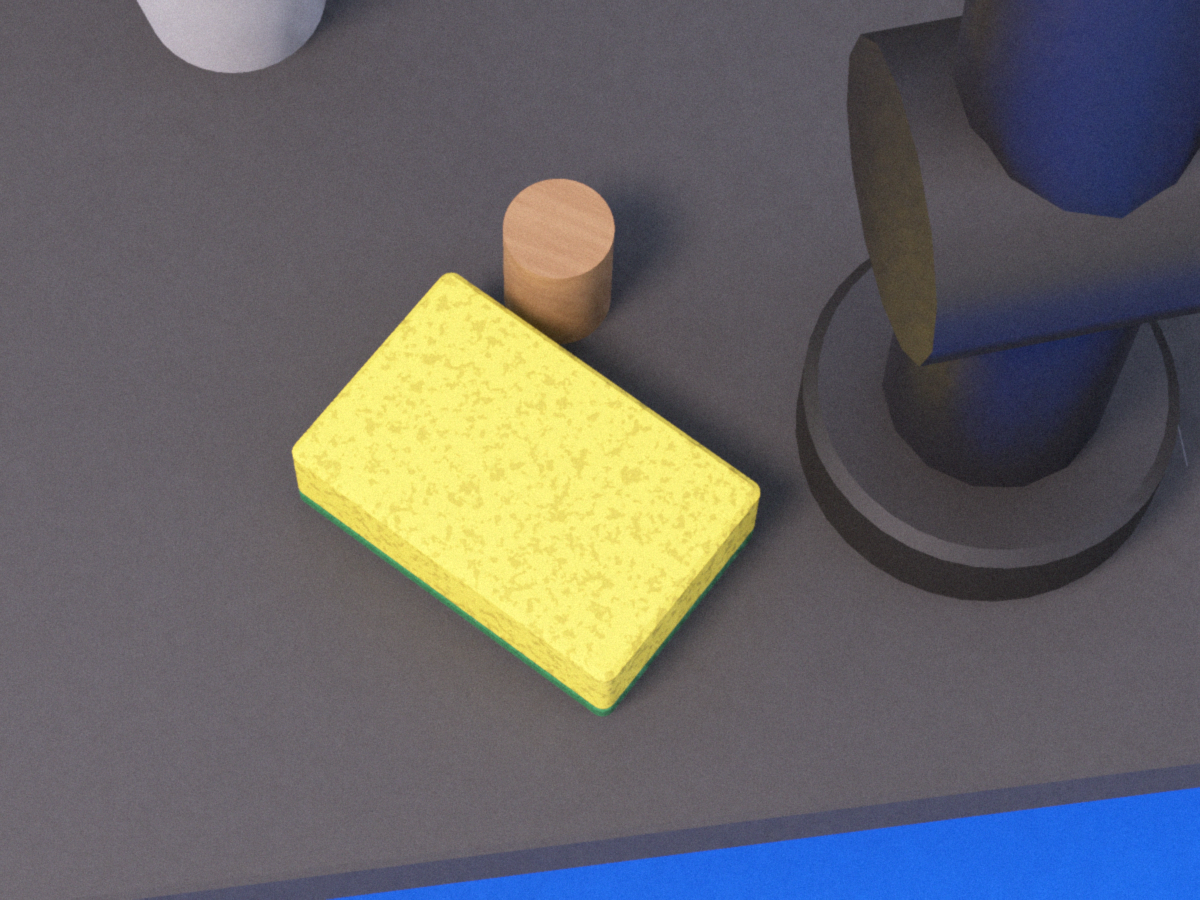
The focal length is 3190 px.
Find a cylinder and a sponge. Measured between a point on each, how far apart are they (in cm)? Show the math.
Cylinder: at (558, 258), depth ≈ 91.6 cm
Sponge: at (526, 492), depth ≈ 89.9 cm
Offset across the image ≈ 6.8 cm
Depth offset = 91.6 - 89.9 = 1.7 cm
Total distance = sqrt(offset across the image^2 + depth offset^2) = sqrt(6.8^2 + 1.7^2) = 7.0 cm
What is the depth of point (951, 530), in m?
0.90
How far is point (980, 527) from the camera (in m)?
0.90
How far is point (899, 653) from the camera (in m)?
0.92
